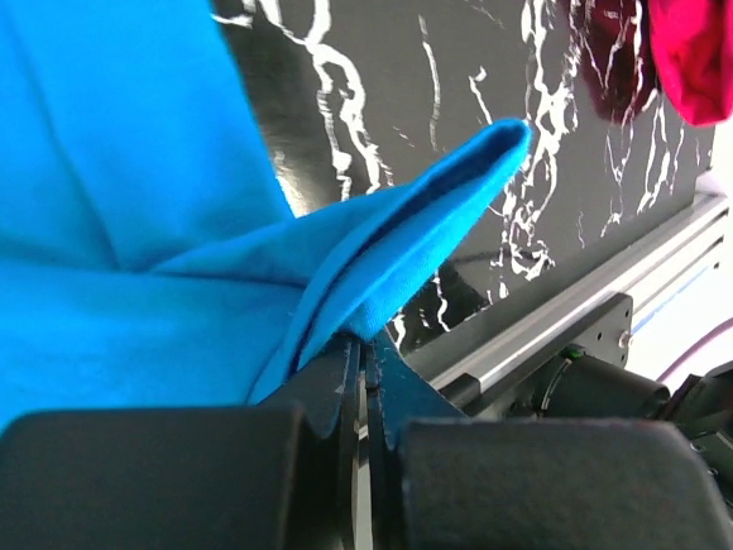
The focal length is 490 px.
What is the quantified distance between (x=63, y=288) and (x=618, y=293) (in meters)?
0.358

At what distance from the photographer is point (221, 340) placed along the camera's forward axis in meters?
0.167

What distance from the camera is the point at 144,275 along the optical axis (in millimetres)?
152

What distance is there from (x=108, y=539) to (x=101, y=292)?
134 millimetres

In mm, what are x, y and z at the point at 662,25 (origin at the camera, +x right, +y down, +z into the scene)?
(183, -154, 298)

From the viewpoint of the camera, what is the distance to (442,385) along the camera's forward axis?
0.918ft

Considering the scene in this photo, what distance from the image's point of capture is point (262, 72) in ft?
0.532

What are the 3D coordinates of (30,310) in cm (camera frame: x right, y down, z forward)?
(-9.4, 1.0, 13.7)

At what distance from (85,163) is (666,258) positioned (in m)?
0.439

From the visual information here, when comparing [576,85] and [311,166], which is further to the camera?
[576,85]

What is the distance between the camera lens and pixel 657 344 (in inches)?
18.21

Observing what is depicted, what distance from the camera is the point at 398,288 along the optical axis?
12.7 cm

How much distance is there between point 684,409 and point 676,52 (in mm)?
220

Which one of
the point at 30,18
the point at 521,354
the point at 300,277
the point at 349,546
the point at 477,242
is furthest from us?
the point at 521,354

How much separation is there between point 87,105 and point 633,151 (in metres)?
0.331

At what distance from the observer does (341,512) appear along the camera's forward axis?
0.188ft

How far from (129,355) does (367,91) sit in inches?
4.99

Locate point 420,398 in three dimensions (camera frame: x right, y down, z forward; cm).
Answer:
(0.9, 2.2, 8.6)

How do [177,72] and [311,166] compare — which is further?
[311,166]

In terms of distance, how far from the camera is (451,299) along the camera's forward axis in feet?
0.830

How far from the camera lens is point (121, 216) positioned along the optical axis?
0.145 metres

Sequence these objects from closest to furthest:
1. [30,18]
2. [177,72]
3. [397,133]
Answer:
[30,18], [177,72], [397,133]

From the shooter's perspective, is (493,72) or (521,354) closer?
(493,72)
